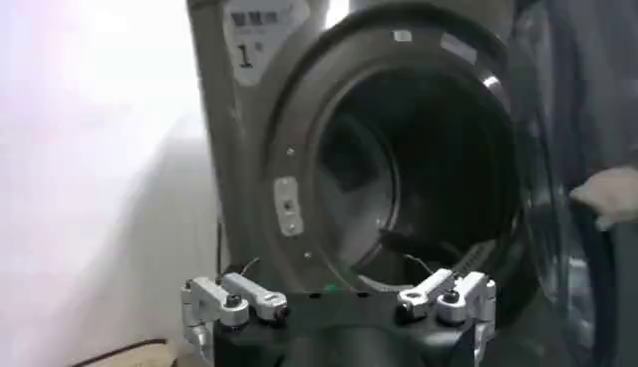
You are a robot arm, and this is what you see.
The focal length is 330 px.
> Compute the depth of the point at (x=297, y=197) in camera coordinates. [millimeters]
Its depth is about 500 millimeters.
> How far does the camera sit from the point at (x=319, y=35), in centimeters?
That's 48.2 centimeters.
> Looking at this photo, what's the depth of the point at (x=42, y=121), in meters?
Somewhere near 1.147 meters.
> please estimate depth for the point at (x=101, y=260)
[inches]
I'd say 46.4 inches.
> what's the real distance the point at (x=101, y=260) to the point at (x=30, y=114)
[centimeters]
Roughly 56.6 centimeters in a straight line.
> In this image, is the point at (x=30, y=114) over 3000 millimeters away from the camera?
No.
